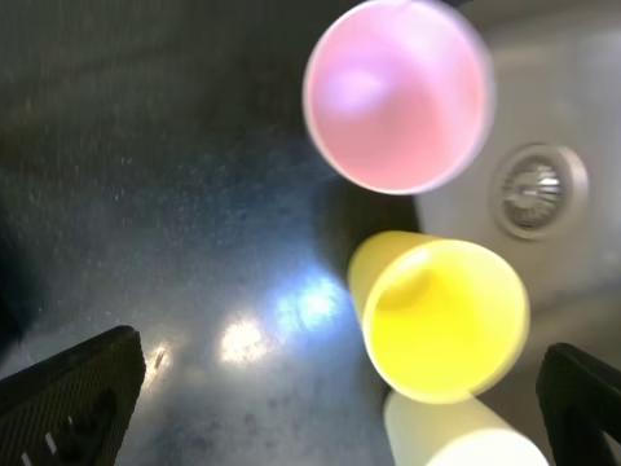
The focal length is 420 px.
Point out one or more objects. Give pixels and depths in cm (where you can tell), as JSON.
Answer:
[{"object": "white cup", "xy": [465, 434], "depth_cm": 19.5}, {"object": "yellow cup", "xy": [445, 317]}, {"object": "pink cup", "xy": [397, 95]}]

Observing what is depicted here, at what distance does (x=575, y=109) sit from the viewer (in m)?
0.27

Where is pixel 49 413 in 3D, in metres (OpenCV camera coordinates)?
(-0.046, 0.032, 0.075)

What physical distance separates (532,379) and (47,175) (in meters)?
0.33

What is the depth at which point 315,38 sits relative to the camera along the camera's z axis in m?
0.23

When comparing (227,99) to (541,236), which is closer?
(227,99)

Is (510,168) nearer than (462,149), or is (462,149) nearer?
(462,149)

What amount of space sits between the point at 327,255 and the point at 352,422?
0.11m

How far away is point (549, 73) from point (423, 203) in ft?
0.39

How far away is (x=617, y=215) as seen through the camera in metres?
0.29

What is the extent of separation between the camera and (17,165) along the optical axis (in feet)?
0.71

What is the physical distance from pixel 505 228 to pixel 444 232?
44 millimetres

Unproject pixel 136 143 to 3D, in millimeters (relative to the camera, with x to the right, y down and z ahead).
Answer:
(-92, -48, 224)

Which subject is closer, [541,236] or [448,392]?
[448,392]

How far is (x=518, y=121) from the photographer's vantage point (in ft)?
0.87

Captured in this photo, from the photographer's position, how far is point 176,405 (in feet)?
0.82

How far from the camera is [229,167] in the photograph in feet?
0.77

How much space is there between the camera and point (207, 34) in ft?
0.72
